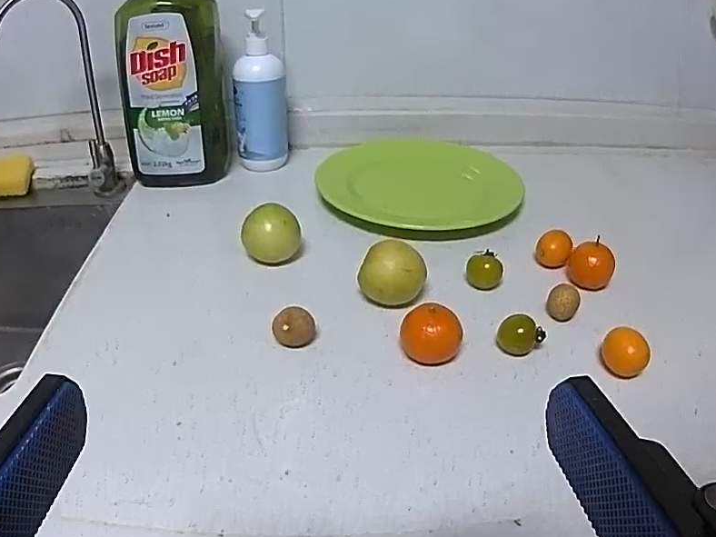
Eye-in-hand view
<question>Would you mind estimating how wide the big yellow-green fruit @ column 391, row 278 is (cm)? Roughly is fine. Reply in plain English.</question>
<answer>Approximately 5 centimeters.</answer>
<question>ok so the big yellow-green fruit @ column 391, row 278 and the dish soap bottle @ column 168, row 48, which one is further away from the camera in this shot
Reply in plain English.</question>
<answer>The dish soap bottle is deeper.</answer>
